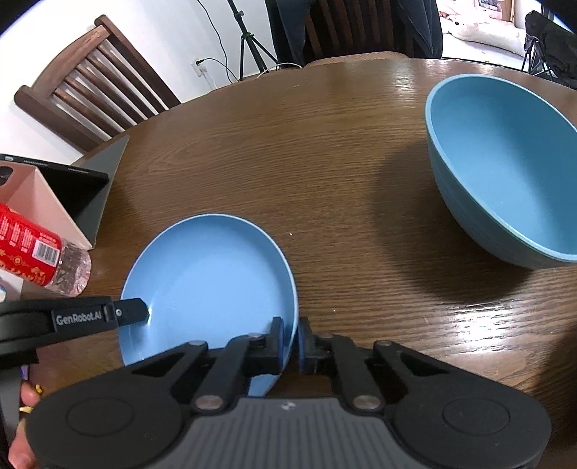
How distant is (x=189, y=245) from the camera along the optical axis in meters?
0.181

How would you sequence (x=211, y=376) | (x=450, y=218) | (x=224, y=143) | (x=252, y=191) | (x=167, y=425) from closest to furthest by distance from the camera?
(x=167, y=425) → (x=211, y=376) → (x=450, y=218) → (x=252, y=191) → (x=224, y=143)

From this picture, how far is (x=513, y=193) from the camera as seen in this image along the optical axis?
15.4 centimetres

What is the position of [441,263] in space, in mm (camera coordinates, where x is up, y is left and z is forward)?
(-2, -104, 162)

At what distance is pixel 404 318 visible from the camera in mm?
158

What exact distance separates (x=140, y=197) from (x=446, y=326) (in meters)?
0.321

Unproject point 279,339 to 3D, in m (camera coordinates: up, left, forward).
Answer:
(-0.032, 0.004, 0.109)

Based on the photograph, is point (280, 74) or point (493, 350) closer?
point (493, 350)

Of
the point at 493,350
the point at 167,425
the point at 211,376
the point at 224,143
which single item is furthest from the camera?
the point at 224,143

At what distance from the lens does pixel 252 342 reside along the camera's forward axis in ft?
0.324

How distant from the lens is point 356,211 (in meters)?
0.192

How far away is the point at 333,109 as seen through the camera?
9.33 inches

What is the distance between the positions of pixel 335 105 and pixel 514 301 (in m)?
0.241

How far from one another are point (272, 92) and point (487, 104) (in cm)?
23.4

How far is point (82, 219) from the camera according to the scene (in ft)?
0.973

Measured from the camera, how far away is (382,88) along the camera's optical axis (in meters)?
0.234

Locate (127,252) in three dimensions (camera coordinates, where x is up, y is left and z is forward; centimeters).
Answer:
(0.9, 16.9, 24.5)

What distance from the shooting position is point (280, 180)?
0.723ft

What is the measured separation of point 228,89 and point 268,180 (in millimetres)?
194

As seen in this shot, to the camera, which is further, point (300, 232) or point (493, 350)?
point (300, 232)

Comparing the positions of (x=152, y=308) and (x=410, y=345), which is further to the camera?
(x=152, y=308)

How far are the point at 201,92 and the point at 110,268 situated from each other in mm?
1181

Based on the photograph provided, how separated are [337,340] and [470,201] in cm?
9.4
